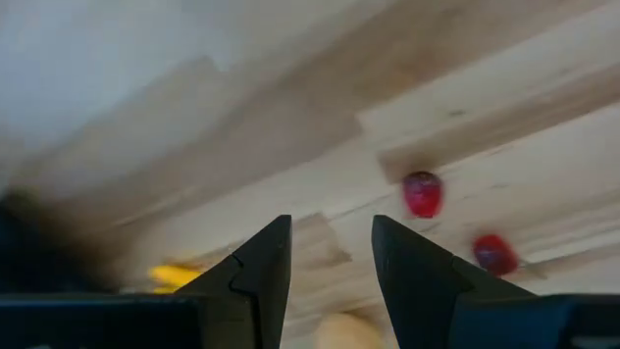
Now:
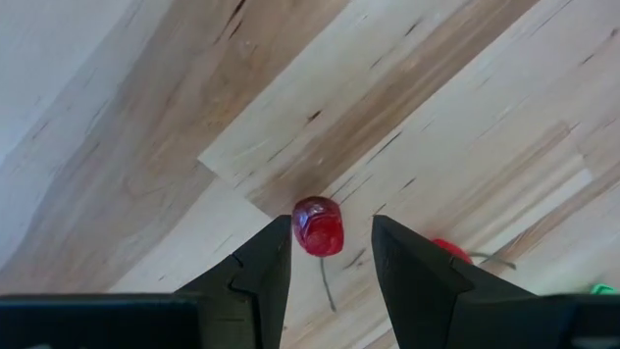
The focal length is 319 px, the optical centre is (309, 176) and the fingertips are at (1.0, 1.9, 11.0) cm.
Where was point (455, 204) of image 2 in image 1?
[530, 213]
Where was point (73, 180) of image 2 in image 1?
[259, 101]
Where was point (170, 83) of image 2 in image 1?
[367, 54]
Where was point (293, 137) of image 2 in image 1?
[431, 124]
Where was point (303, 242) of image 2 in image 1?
[413, 202]
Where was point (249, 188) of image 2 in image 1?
[382, 150]
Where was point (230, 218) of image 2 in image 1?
[357, 166]
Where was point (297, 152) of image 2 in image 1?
[431, 135]
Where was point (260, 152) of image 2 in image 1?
[403, 126]
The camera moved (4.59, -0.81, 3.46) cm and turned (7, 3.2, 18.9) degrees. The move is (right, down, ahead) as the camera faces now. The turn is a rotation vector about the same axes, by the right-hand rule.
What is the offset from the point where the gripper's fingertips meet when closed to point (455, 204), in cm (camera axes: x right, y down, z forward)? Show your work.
Same point in image 1: (530, 213)
Lens distortion: small
With the camera's turn undone = (530, 213) rotated by (-7, -3.2, -18.9) degrees = (513, 181)
Parallax in x = 513 − 455 = 58 px
Pixels from centre = 513 − 309 = 204 px
Depth = (focal length × move right − pixels from centre × move ahead) / parallax = (319 × 4.59 − 204 × 3.46) / 58 = (1464.21 − 705.84) / 58 = 758.37 / 58 = 13.1 cm
Right of the camera = (x − centre x) × depth / focal length = (455 − 309) × 13.1 / 319 = 6.0 cm
Down from the camera = (y − centre y) × depth / focal length = (204 − 176) × 13.1 / 319 = 1.1 cm
From the fingertips = (right, down, depth) − fingertips = (6.0, 1.1, 13.1) − (1.0, 1.9, 11.0) = (5.0, -0.8, 2.1) cm
Would the fingertips close on that exact spot? no
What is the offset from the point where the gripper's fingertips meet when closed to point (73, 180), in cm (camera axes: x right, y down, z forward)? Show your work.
Same point in image 1: (259, 101)
Lens distortion: small
With the camera's turn undone = (259, 101) rotated by (-7, -3.2, -18.9) degrees = (227, 163)
Parallax in x = 227 − 73 = 154 px
Pixels from centre = 227 − 309 = -82 px
Depth = (focal length × move right − pixels from centre × move ahead) / parallax = (319 × 4.59 − (-82) × 3.46) / 154 = (1464.21 − (-283.72)) / 154 = 1747.93 / 154 = 11.4 cm
Right of the camera ≈ -8.6 cm
Down from the camera ≈ 0.2 cm
From the fingertips = (right, down, depth) − fingertips = (-8.6, 0.2, 11.4) − (1.0, 1.9, 11.0) = (-9.6, -1.7, 0.4) cm
Would the fingertips close on that exact spot? no
